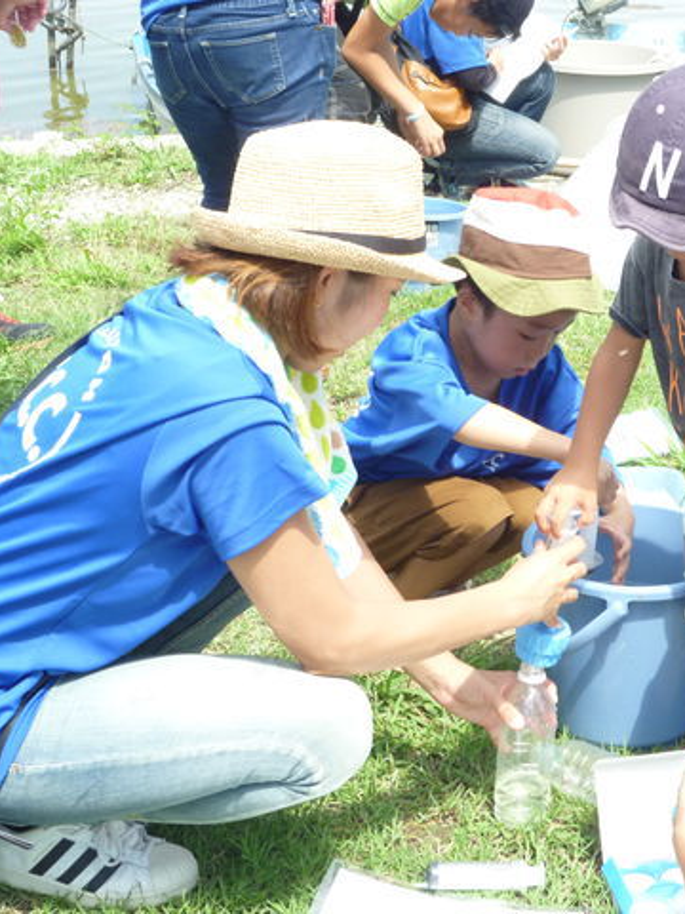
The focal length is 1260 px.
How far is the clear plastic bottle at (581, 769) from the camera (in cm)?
221.7
